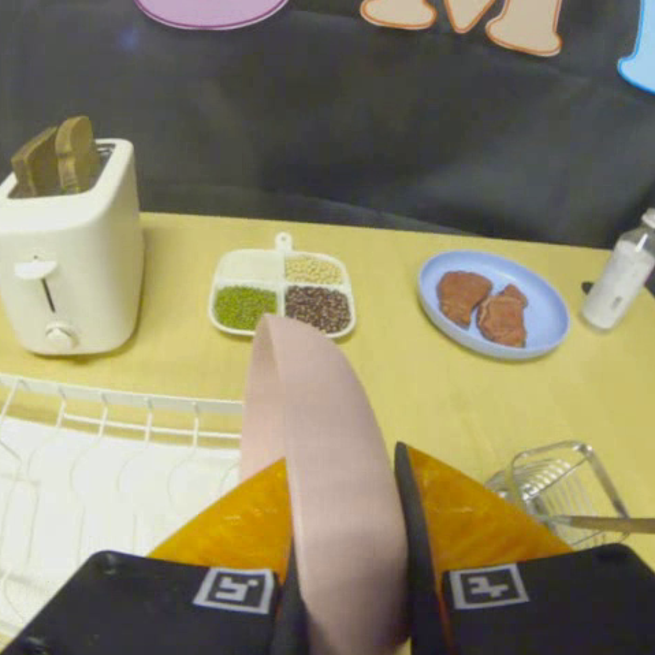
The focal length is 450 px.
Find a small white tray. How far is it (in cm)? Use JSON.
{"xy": [250, 267], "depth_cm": 55.8}
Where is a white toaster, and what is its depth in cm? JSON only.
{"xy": [62, 239], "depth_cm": 30.5}
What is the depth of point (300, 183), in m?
0.811
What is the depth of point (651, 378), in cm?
49.4
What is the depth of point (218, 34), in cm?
60.6
